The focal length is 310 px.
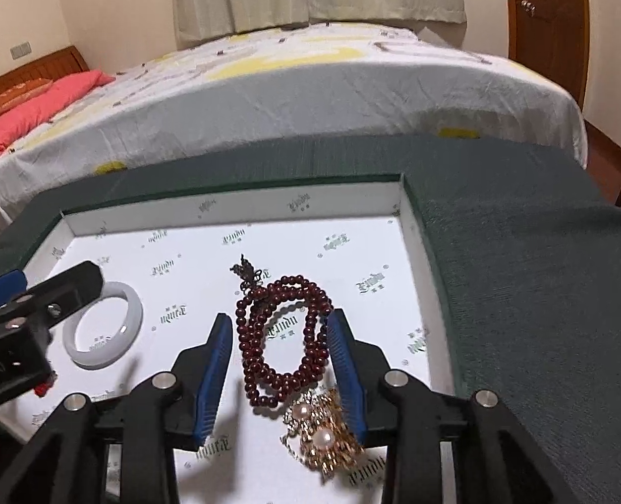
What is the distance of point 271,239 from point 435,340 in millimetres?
133

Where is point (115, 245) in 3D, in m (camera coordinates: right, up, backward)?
(-0.174, 0.005, -0.238)

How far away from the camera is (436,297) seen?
14.3 cm

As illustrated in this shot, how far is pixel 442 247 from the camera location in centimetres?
19.8

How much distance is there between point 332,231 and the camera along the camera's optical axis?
0.720ft

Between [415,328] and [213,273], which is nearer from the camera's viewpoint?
[415,328]

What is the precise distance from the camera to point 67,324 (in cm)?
16.7

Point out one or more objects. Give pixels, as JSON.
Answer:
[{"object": "bead strand", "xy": [284, 338]}]

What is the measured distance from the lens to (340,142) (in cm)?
37.5

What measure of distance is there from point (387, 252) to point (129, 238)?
0.22 m

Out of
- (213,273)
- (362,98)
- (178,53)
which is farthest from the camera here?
(178,53)

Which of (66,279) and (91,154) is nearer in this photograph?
(66,279)

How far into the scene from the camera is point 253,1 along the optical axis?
1236mm

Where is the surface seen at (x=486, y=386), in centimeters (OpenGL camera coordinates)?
(9.1, -6.8, -12.8)

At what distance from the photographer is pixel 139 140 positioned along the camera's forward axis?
0.43 meters

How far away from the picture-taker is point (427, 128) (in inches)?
15.28

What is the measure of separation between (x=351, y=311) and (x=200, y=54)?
1.21 m

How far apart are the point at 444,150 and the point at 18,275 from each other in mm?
428
